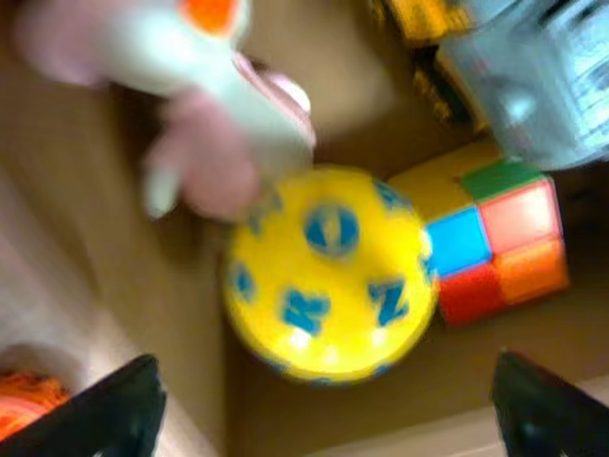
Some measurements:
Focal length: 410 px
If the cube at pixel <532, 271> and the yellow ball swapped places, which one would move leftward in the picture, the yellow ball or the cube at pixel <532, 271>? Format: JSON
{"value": "the cube"}
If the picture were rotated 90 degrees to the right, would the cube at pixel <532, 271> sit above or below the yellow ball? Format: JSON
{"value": "below"}
